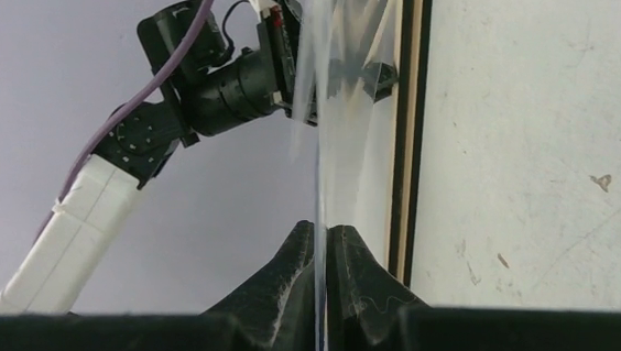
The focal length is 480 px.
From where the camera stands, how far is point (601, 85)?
17.6 cm

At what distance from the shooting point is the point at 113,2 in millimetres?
579

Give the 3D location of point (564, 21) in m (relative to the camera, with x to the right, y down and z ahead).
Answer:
(0.108, -0.065, 0.196)

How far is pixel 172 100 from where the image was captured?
43.3 cm

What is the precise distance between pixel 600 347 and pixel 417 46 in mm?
349

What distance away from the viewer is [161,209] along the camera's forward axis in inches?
27.04

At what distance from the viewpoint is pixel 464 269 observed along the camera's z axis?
1.019 ft

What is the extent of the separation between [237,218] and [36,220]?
272 mm

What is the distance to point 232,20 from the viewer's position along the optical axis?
58.9 cm

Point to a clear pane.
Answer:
(345, 75)

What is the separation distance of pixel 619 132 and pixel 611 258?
4.8 cm

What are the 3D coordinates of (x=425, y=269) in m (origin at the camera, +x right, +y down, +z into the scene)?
(0.094, 0.076, 0.386)

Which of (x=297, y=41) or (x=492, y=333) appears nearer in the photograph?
(x=492, y=333)

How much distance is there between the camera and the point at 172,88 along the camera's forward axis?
0.435 m

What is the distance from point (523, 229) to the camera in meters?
0.237

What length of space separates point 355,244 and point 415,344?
0.087m

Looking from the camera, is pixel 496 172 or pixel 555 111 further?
pixel 496 172

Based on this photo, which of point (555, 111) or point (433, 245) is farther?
point (433, 245)
